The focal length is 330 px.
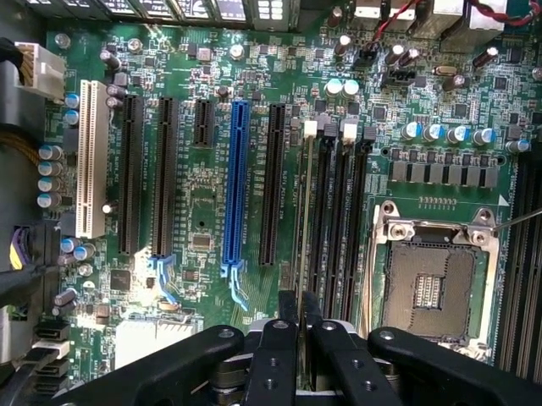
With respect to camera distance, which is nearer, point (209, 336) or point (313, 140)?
point (209, 336)

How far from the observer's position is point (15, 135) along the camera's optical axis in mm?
173

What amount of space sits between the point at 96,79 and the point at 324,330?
0.590 feet

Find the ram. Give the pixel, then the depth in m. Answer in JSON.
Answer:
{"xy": [302, 220], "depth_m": 0.189}

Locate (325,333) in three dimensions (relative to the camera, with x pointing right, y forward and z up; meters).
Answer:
(0.018, 0.108, -0.041)

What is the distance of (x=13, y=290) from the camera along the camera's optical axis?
0.442ft

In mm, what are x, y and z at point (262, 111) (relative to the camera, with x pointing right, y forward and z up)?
(-4, 188, 54)

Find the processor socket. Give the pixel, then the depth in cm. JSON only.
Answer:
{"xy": [432, 283], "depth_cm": 19.2}

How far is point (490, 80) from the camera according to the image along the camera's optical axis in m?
0.185

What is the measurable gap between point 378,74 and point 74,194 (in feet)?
0.613

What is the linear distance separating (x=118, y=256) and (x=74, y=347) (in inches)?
2.46

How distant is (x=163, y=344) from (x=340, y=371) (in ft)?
0.471

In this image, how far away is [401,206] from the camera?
7.49 inches

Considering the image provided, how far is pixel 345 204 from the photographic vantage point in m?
0.189

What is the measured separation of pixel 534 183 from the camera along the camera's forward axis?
0.617 feet

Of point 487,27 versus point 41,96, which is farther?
point 41,96

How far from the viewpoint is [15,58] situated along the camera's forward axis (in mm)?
146

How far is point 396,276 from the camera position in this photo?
192 millimetres

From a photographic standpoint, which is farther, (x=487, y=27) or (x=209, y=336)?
(x=487, y=27)
